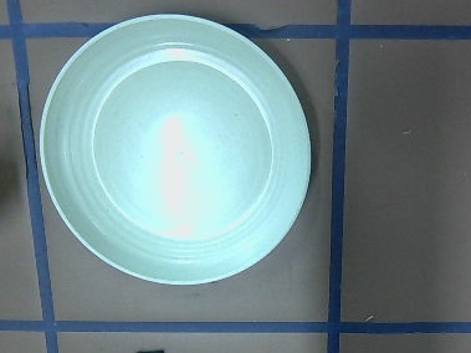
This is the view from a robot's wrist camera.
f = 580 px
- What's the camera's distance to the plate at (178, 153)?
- The plate at (178, 153) sits about 444 millimetres away.
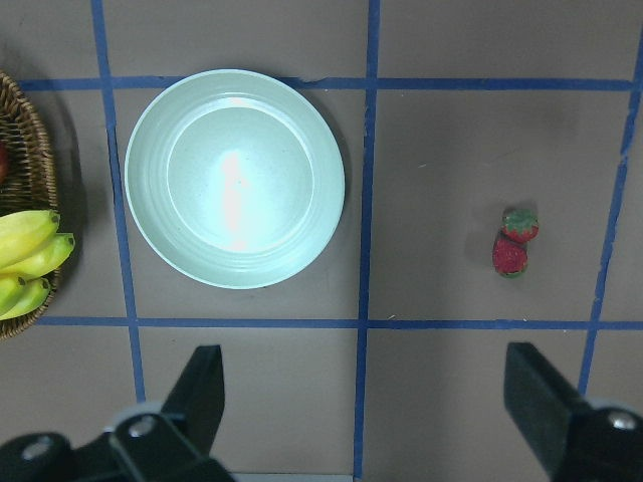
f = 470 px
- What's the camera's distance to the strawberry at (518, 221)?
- The strawberry at (518, 221) sits about 433 millimetres away.
